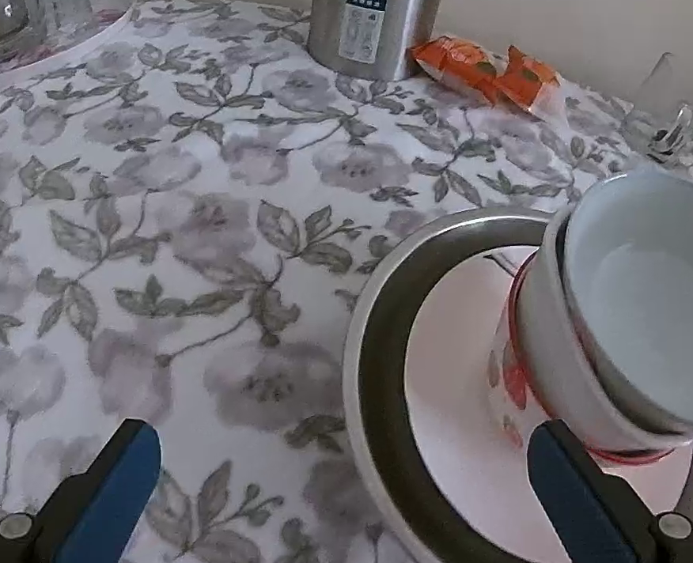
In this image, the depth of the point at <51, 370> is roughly 245mm.
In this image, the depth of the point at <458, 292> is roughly 246mm.
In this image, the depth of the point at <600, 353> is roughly 139mm.
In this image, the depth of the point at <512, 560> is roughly 171mm.
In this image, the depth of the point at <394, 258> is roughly 248mm.
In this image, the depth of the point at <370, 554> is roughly 218mm.
